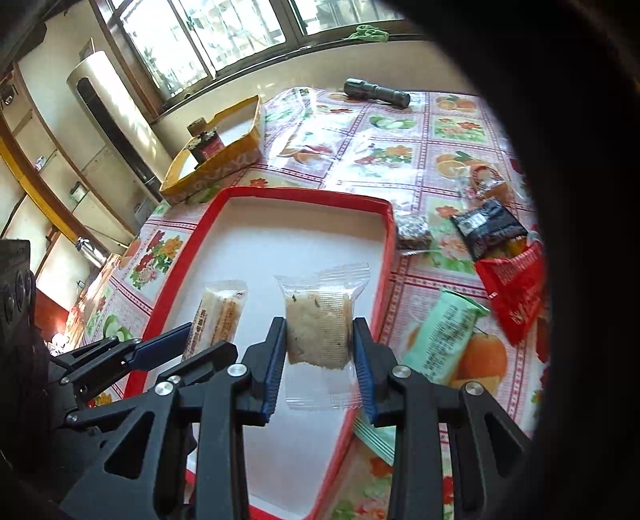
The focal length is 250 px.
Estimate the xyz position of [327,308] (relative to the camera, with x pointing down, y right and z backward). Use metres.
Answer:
(0.021, 0.004, -0.114)

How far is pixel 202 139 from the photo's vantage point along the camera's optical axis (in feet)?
1.123

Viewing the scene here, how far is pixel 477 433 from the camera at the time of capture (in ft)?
0.150

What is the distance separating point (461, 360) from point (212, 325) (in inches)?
7.13

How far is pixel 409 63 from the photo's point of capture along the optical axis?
0.753m

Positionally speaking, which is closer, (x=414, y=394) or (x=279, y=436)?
(x=414, y=394)

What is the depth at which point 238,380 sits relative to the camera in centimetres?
7.2

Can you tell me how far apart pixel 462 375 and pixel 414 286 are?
0.087 metres

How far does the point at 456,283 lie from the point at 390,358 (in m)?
0.141

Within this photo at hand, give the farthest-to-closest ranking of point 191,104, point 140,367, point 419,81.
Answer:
point 191,104 > point 419,81 > point 140,367

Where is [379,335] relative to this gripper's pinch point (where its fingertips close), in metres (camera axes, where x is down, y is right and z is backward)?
(0.021, 0.049, -0.059)

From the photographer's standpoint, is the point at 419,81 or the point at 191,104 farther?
the point at 191,104

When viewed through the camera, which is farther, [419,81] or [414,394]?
[419,81]

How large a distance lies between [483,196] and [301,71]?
3.853 ft

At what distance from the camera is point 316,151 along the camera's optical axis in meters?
0.341

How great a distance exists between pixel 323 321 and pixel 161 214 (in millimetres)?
375

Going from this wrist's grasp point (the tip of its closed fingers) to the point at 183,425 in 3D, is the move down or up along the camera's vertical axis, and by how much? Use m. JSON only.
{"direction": "down", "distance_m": 0.017}

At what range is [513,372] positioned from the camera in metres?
0.131

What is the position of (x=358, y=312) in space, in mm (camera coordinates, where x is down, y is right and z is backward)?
(39, 33, -197)

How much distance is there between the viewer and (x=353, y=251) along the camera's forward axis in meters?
0.228

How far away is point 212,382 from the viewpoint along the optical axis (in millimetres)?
69

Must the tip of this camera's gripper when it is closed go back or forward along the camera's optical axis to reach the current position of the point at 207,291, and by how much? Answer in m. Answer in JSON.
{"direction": "forward", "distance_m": 0.025}

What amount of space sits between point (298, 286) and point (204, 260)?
0.572 feet

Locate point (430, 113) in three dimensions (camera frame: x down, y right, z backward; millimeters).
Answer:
(-284, 213, -366)

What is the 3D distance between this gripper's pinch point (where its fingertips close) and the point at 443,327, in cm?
8.9

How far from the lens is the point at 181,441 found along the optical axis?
0.174 ft

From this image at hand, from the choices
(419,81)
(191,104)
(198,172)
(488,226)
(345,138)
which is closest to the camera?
(488,226)
